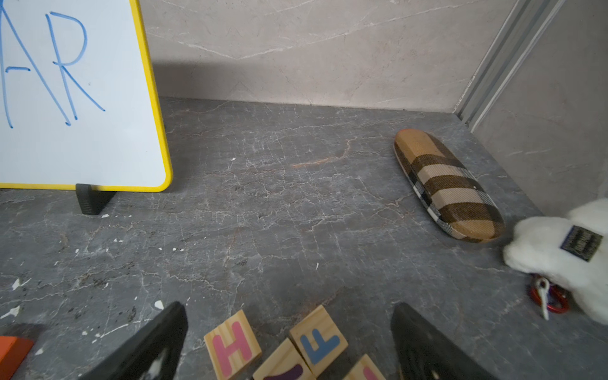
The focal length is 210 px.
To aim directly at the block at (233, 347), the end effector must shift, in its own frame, down.
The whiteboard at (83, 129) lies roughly 0.251 m from the fingertips.
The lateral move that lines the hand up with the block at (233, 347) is 0.041 m to the left.
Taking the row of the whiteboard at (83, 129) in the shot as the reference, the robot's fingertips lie below it.
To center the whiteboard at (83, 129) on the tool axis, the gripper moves 0.202 m to the left and 0.045 m up.
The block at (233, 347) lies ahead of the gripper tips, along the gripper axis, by 0.021 m.
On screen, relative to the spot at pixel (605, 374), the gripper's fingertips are higher.
